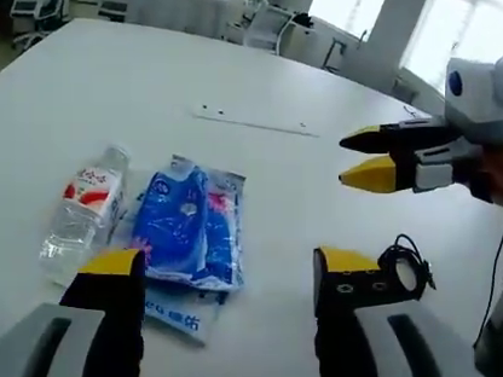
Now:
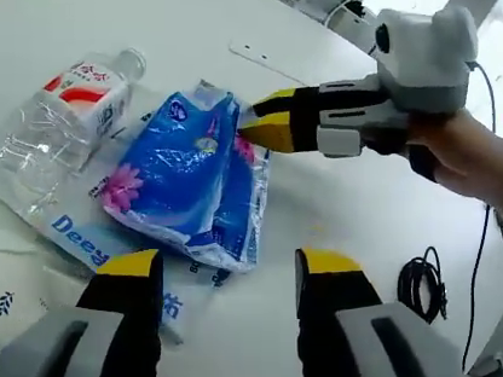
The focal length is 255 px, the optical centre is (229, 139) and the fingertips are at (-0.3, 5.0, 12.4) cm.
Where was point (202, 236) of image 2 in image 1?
[200, 272]
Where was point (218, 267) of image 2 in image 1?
[217, 290]
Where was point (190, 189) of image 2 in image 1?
[185, 243]
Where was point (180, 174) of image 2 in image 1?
[176, 234]
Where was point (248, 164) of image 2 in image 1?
[223, 216]
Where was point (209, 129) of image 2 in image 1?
[188, 196]
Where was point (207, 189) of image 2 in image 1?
[196, 240]
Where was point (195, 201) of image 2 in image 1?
[191, 250]
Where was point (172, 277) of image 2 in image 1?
[187, 304]
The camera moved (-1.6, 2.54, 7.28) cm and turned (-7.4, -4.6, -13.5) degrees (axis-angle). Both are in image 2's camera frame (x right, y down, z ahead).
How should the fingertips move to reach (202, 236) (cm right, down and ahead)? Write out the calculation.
Match in image 1: (200, 272)
Lens distortion: too large to triangulate
Depth ≈ 13.5 cm
Right of the camera ≈ -1.5 cm
Down from the camera ≈ 5.4 cm
Offset = (right, down, depth) − fingertips = (-1.5, 5.4, 13.5) − (-0.3, 5.0, 12.4) = (-1.2, 0.4, 1.1) cm
Between the fingers? maybe
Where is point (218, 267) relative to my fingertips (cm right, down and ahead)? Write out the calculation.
Match in image 1: (217, 290)
Lens distortion: too large to triangulate
Depth ≈ 14.2 cm
Right of the camera ≈ -0.7 cm
Down from the camera ≈ 7.8 cm
Offset = (right, down, depth) − fingertips = (-0.7, 7.8, 14.2) − (-0.3, 5.0, 12.4) = (-0.4, 2.8, 1.8) cm
Between the fingers? no
